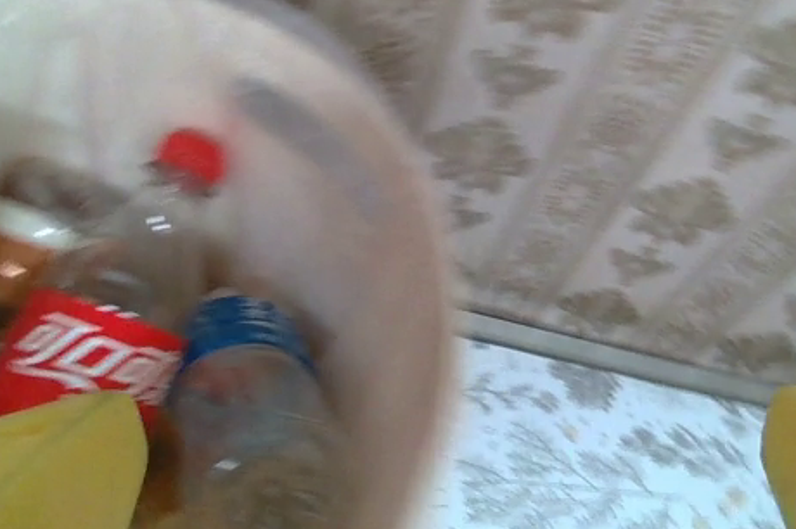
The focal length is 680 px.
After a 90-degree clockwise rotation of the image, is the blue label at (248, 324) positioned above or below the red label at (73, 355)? Below.
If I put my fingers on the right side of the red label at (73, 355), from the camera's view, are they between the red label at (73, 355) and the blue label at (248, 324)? Yes.
